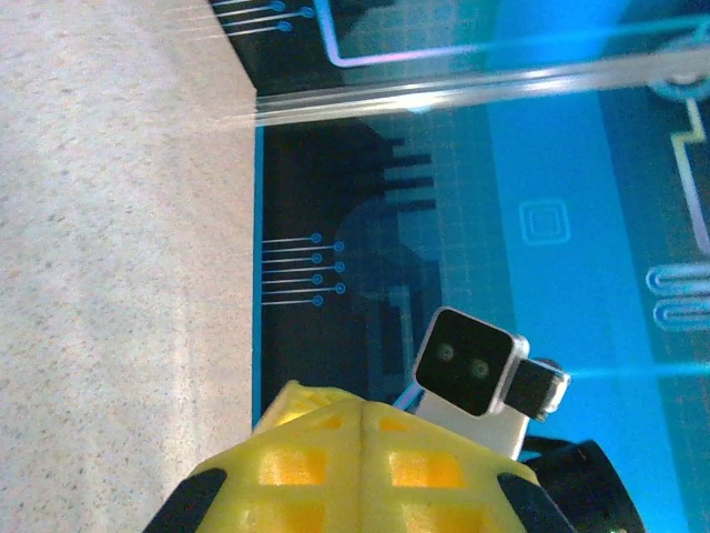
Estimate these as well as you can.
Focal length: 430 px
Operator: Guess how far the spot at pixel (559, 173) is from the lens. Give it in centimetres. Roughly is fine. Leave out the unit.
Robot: 73
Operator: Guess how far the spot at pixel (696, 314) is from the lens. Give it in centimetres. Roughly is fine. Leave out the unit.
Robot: 65
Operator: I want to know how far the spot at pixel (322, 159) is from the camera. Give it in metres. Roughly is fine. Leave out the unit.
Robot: 0.79
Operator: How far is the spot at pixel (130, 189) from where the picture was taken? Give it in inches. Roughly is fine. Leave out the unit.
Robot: 15
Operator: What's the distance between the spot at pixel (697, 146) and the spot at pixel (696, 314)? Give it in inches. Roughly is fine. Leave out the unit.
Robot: 11
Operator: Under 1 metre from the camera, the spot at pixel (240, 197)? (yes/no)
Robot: yes
